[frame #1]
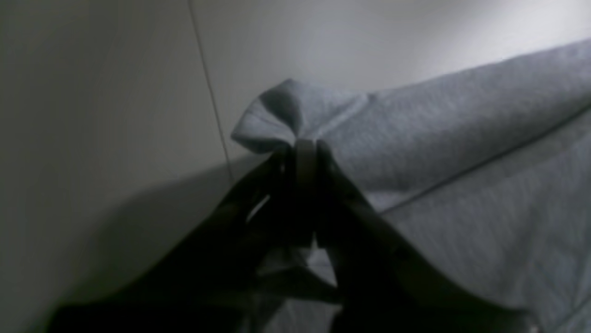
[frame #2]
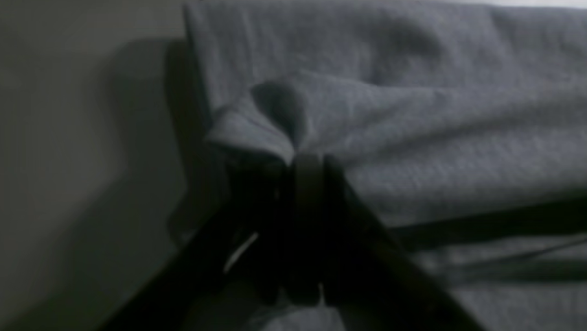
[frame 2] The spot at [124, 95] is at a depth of 132 mm.
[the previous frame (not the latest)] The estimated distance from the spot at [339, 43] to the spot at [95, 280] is 214 mm.
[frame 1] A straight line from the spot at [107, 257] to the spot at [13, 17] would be 166 mm long.
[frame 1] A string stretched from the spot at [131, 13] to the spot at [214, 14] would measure 54 mm.
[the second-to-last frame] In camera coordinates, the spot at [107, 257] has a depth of 141 mm.
